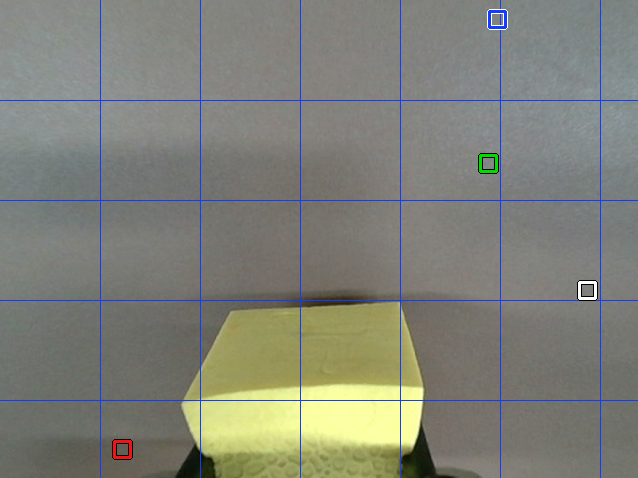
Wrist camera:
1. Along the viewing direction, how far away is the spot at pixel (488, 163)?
19.6 centimeters
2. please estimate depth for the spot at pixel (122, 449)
23.1 centimeters
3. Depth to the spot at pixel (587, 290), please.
20.0 centimeters
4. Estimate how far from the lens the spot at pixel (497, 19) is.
18.7 centimeters
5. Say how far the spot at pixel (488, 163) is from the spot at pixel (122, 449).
19.8 centimeters
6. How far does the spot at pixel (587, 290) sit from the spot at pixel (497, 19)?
11.0 centimeters
